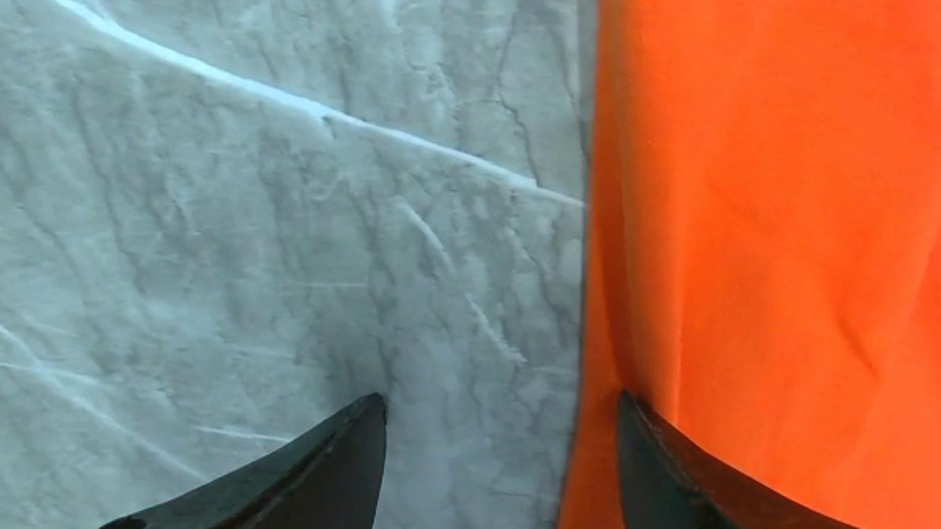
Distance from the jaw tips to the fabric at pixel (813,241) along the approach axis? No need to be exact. approximately 1 in
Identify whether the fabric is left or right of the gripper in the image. right
